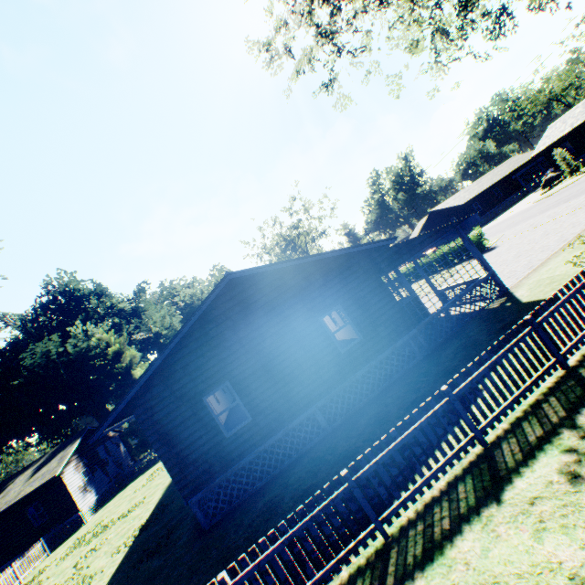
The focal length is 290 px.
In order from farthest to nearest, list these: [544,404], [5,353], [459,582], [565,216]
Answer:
[5,353] > [565,216] > [544,404] > [459,582]

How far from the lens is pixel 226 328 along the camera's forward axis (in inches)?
420

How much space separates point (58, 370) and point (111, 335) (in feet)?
33.3

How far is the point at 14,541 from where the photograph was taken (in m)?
21.9

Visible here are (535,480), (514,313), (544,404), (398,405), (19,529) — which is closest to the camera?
(535,480)

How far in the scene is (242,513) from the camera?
9.00 metres

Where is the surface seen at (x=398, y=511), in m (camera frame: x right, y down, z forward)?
(1.90, 3.91, 5.23)

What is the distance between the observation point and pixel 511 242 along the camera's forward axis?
2081 centimetres

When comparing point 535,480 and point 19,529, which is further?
point 19,529

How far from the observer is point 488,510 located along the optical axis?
4.42m

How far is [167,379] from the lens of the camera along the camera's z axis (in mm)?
10094

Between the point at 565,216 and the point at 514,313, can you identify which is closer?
the point at 514,313

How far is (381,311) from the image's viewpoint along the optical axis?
11570 mm

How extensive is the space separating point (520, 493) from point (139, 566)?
40.1ft

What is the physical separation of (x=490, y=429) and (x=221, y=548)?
24.7ft

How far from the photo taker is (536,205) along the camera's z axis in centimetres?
2995

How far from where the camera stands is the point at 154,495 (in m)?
17.7

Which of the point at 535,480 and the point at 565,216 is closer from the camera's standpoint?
the point at 535,480

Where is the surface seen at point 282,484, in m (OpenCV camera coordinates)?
(-0.30, 5.97, 9.07)

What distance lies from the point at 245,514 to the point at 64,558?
1672cm

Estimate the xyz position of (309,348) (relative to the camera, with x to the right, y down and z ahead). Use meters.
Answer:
(0.63, 2.10, 10.93)

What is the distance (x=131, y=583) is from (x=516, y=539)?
1144cm

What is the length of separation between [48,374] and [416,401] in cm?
4160
